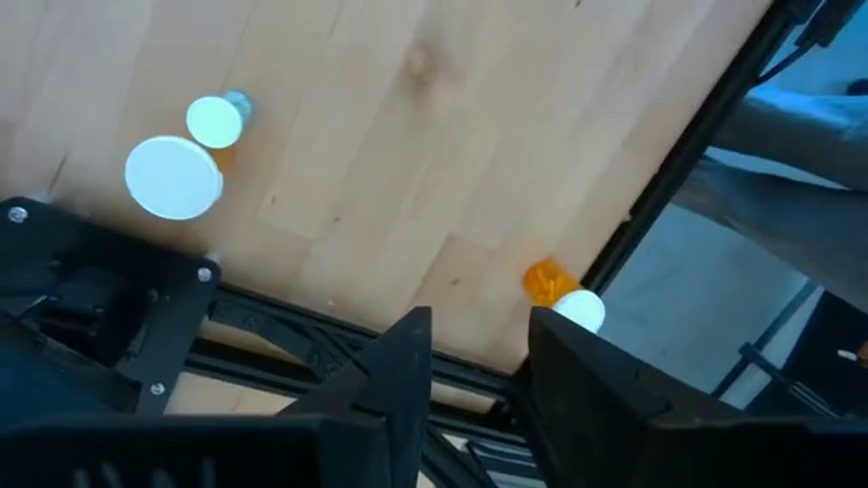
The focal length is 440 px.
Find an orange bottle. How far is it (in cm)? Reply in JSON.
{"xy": [549, 282], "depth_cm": 37.6}
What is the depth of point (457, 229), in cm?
36.1
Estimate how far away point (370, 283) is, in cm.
36.5
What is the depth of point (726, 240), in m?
1.421
